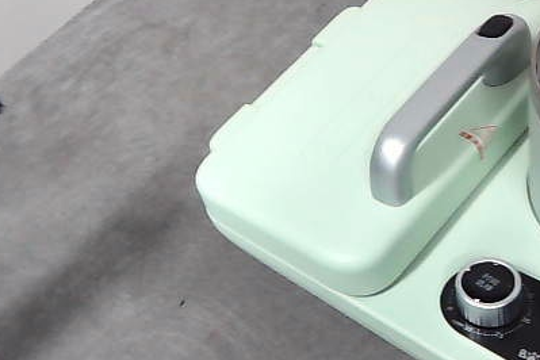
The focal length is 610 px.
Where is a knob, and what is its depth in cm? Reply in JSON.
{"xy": [487, 284], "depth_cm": 32.5}
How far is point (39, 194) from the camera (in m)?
0.623
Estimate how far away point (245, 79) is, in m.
0.623
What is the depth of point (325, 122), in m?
0.420
